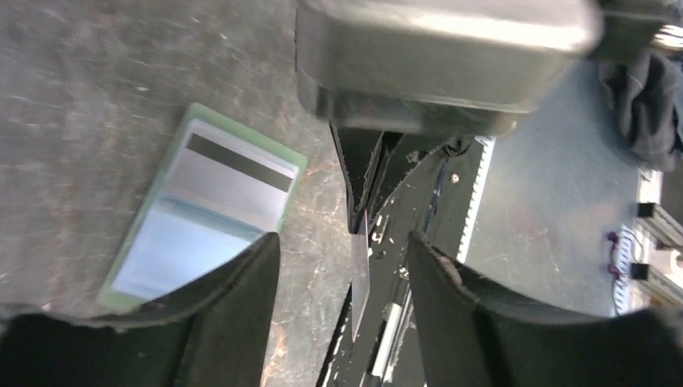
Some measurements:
From where the picture was taken, the card holder near (x=128, y=260) is about 238 mm away.
The range from the camera to the spot at (x=589, y=285) is 525 mm.
The spot at (x=529, y=242) appears at a camera distance of 462 mm.
A string stretched from the spot at (x=323, y=204) to the card holder near (x=128, y=260) would measure 159 mm.
